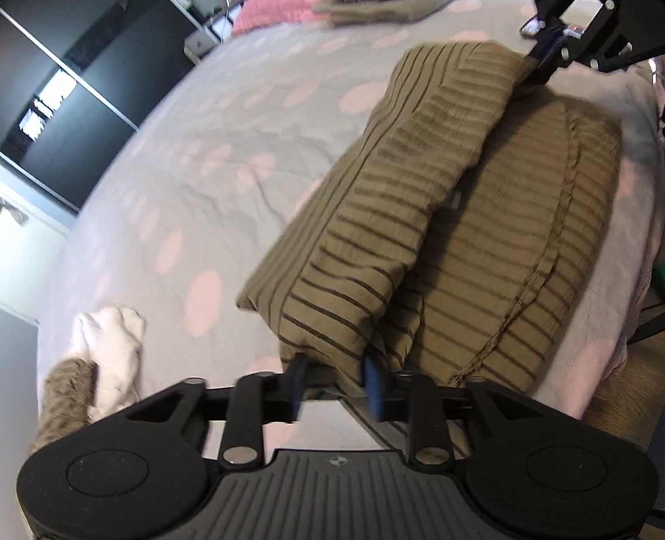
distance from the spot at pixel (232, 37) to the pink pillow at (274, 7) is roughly 56.7 centimetres
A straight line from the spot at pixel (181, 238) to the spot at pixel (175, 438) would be 44.0 centimetres long.
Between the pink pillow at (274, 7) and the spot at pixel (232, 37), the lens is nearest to the pink pillow at (274, 7).
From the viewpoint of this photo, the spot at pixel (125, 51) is 163.0 centimetres away.
